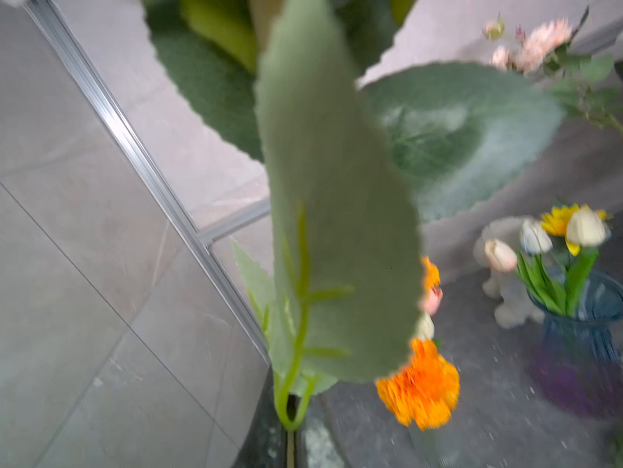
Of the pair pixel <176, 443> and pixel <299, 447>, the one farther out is pixel <176, 443>.
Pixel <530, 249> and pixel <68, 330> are 0.646 metres apart.
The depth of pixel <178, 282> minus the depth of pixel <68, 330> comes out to 0.243 metres.
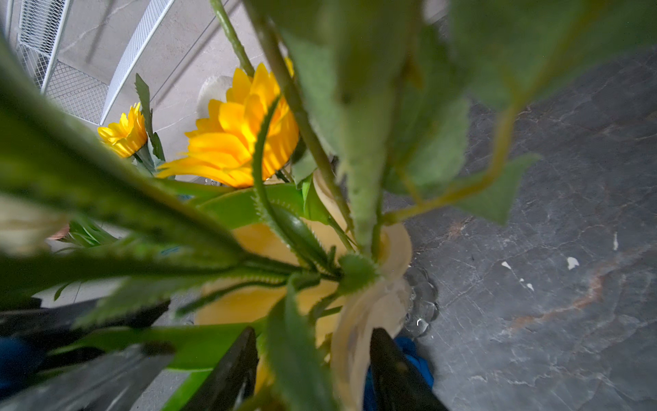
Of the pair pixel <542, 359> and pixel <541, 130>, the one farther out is pixel <541, 130>.
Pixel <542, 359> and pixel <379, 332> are 0.229 metres apart.
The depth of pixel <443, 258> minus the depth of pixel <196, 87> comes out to -0.256 metres.
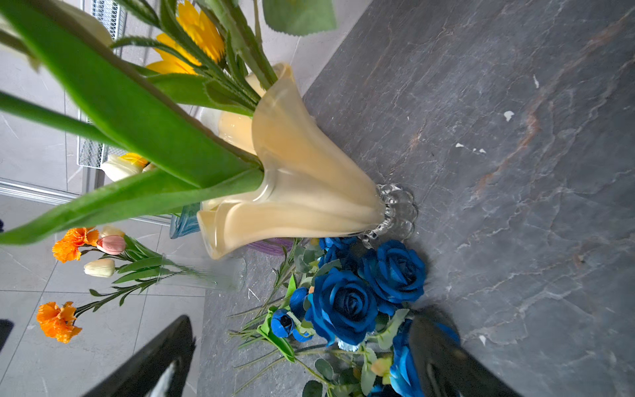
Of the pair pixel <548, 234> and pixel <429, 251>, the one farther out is pixel <429, 251>.
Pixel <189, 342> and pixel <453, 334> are 0.238 metres apart.
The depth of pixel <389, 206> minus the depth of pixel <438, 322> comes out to 0.062 metres.
